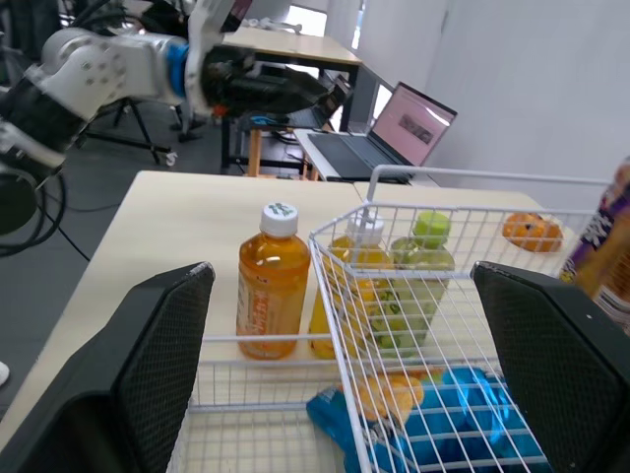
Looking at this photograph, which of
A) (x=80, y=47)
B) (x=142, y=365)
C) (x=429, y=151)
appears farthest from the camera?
(x=429, y=151)

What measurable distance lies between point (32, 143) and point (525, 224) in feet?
2.213

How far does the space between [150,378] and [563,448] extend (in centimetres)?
7.4

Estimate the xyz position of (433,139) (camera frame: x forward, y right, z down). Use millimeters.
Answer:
(1012, 317, -271)

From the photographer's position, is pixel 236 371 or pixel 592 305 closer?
pixel 592 305

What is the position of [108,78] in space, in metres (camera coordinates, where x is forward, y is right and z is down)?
(0.337, -0.183, -0.145)

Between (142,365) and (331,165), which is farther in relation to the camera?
(331,165)

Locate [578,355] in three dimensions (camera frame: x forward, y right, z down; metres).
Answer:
(0.064, 0.045, 0.019)

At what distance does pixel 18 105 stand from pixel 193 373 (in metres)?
0.342

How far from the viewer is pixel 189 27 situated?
0.331m

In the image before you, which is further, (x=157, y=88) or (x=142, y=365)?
(x=157, y=88)

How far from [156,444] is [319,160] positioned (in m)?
1.008

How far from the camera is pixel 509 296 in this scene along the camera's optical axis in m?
0.086

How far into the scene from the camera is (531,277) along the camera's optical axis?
82 mm

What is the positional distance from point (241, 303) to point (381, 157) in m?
0.835

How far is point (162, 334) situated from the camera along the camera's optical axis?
6.9cm

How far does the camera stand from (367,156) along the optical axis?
1.091 meters

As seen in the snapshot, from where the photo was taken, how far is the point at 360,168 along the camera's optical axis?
1.018m

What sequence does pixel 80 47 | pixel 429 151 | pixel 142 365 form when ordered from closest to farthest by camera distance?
1. pixel 142 365
2. pixel 80 47
3. pixel 429 151

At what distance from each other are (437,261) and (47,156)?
0.367 m

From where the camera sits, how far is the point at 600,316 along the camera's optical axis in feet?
0.224

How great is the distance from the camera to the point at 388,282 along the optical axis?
0.344 metres

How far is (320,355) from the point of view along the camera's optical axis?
399mm
